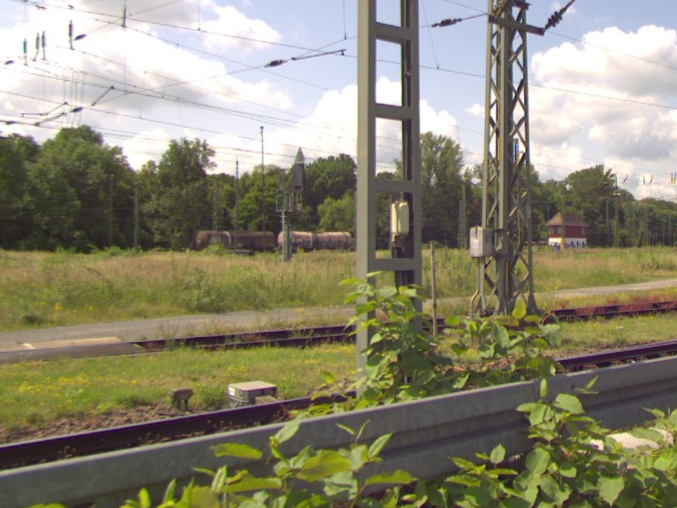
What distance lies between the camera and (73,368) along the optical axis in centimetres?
1041

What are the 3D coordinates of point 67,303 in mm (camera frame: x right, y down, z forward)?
(-6353, 1117, 19054)

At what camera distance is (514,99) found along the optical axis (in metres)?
13.2

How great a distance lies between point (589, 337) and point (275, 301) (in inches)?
432

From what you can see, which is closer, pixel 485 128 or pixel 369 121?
pixel 369 121

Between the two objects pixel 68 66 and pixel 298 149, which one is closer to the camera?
pixel 68 66

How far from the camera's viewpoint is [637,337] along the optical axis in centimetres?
1307

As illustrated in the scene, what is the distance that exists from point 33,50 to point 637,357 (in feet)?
70.2

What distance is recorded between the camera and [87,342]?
46.2 feet

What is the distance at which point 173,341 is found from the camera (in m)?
13.2

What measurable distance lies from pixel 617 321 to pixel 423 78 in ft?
43.5

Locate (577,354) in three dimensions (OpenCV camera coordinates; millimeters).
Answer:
(3381, 1384, 10098)

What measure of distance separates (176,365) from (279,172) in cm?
2659

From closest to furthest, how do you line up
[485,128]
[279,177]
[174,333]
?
[485,128] → [174,333] → [279,177]

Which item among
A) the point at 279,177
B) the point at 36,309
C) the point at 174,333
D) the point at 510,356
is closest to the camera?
the point at 510,356

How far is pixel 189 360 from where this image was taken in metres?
10.8

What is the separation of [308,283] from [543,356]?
14.0 m

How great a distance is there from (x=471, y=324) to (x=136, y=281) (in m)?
11.2

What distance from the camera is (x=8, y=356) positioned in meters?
12.2

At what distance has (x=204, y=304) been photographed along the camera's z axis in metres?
20.5

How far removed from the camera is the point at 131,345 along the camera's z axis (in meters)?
13.1

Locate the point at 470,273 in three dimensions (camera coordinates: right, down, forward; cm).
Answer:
(493, 72, 2706)

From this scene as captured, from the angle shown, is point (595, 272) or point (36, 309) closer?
point (36, 309)
